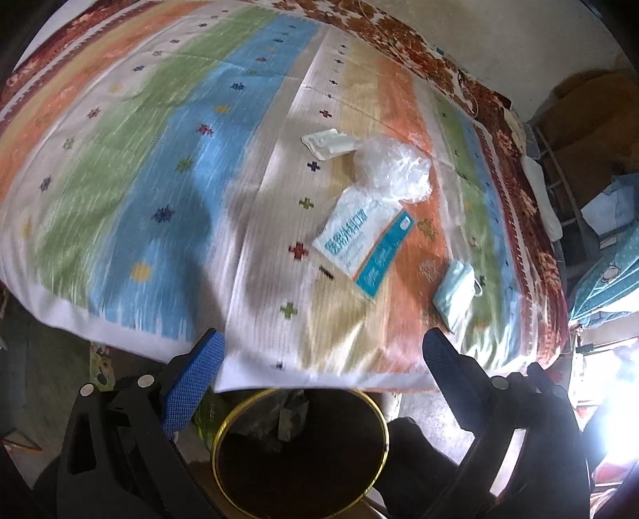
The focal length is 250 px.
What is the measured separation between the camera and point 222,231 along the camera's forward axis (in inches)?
8.34

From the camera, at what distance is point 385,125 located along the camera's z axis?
38.5 cm

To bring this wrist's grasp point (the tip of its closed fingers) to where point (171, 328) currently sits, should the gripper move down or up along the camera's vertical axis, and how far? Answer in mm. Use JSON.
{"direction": "down", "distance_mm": 22}

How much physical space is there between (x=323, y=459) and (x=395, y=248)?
0.393 m

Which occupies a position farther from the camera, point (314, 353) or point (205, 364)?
point (314, 353)

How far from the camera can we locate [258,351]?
199mm

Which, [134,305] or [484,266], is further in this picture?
[484,266]

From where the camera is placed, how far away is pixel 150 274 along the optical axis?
0.175 m

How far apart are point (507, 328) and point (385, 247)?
1.158 feet

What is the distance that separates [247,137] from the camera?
0.260 m

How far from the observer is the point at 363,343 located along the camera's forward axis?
0.246m

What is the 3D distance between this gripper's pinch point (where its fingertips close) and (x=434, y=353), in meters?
0.061

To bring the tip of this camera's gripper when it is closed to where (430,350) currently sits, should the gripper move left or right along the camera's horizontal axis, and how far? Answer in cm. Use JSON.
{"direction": "right", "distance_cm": 4.8}

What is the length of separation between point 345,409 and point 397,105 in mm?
610

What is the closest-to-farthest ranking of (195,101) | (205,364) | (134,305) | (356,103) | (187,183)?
1. (205,364)
2. (134,305)
3. (187,183)
4. (195,101)
5. (356,103)

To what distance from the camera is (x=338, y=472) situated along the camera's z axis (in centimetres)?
30.3

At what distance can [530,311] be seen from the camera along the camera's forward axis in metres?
0.439

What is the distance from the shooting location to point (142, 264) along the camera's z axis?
0.174m

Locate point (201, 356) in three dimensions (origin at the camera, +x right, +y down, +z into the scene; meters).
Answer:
(-0.050, 0.038, 0.086)

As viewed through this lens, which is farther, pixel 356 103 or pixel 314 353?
pixel 356 103

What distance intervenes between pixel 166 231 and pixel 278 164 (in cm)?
14.7

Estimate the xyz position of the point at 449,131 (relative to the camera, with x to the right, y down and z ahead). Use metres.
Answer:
(0.335, -0.352, 0.520)

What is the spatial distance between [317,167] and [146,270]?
22.4cm

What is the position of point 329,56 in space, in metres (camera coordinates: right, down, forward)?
(0.014, -0.456, 0.397)

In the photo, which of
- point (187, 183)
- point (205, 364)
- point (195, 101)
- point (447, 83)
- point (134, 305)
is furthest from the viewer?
point (447, 83)

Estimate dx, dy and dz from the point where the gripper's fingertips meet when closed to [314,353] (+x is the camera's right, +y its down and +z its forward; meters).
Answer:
(-0.008, 0.050, 0.092)

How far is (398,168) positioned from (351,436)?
41.2 cm
